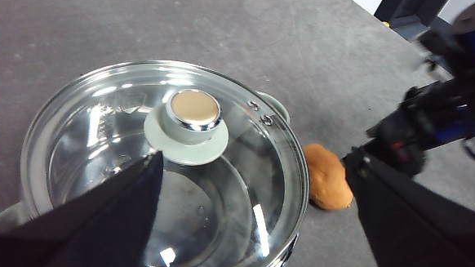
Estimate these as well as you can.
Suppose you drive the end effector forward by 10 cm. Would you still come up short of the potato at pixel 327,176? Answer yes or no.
Yes.
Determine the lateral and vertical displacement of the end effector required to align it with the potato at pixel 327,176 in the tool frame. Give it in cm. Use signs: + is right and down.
(9.3, 20.7)
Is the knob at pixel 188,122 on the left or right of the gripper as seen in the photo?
left
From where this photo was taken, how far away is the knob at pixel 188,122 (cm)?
28.5
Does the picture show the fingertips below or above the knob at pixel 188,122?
Below.
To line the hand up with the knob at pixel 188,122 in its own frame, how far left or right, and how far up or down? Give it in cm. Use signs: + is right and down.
(-5.1, 5.5)
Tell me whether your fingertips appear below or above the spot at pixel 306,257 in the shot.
Above.
